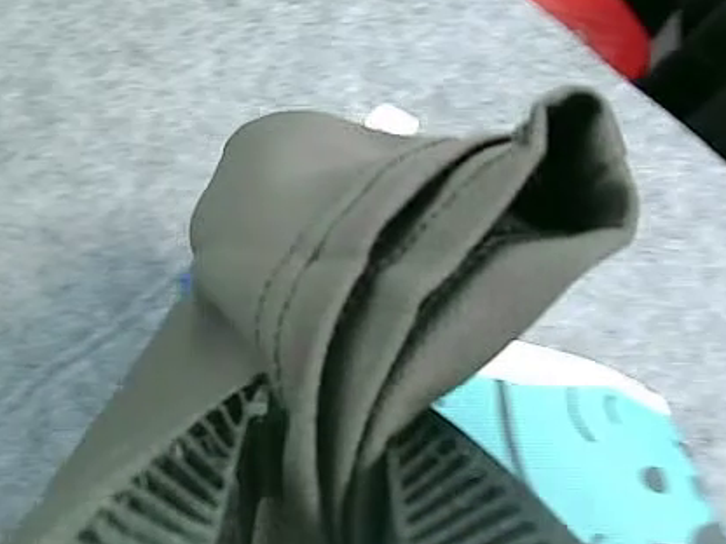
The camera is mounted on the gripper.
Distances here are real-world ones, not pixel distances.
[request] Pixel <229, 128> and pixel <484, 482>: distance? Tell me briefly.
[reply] Estimated: 28.6 cm.
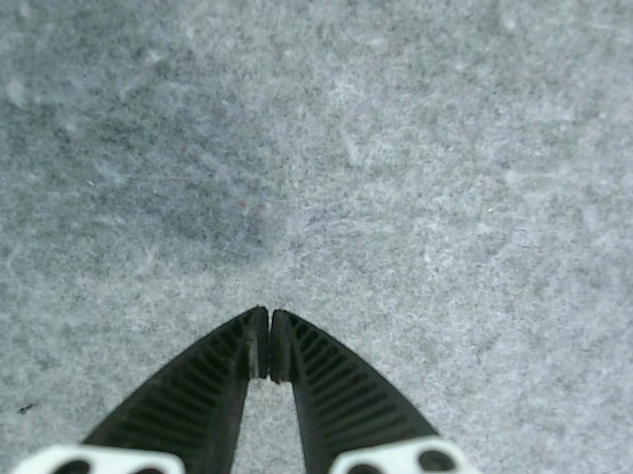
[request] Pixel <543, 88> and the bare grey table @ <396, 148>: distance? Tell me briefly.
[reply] Estimated: 4.8 cm.
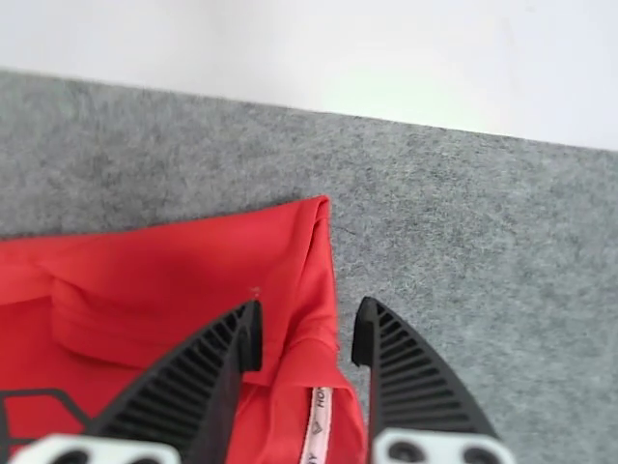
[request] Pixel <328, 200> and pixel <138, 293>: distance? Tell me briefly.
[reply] Estimated: 9.9 cm.
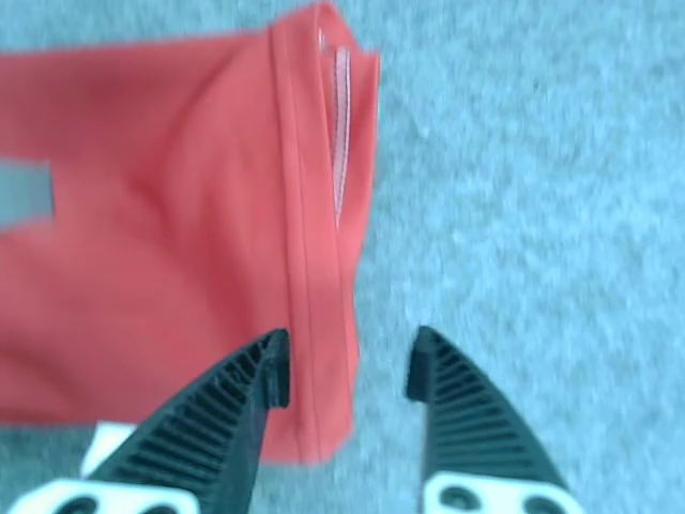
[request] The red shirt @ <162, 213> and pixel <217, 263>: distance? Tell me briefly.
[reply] Estimated: 3.0 cm.
